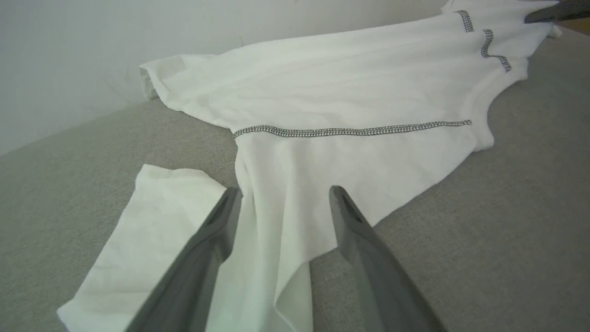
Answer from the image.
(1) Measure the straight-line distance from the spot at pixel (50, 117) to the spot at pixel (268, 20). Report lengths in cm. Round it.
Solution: Roughly 45 cm.
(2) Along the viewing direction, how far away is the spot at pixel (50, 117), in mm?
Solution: I'd say 401 mm.
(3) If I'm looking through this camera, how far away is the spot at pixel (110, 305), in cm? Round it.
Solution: About 14 cm.
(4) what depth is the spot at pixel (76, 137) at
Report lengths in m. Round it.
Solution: Depth: 0.29 m.
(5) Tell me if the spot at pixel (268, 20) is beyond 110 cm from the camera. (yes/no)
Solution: no
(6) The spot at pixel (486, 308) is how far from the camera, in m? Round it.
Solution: That's 0.13 m.
